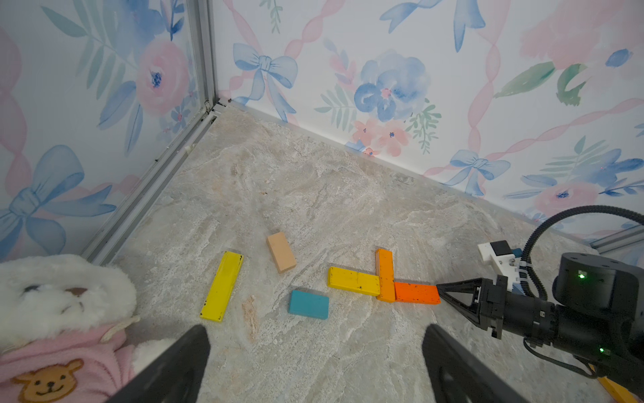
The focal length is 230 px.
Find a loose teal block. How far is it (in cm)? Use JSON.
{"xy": [308, 305], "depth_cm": 33.4}
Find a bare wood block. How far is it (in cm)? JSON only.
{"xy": [281, 252], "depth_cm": 36.4}
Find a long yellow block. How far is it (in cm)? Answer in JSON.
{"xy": [222, 284], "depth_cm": 31.6}
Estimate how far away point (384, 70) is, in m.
0.46
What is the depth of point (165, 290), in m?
0.31
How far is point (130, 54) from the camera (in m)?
0.33
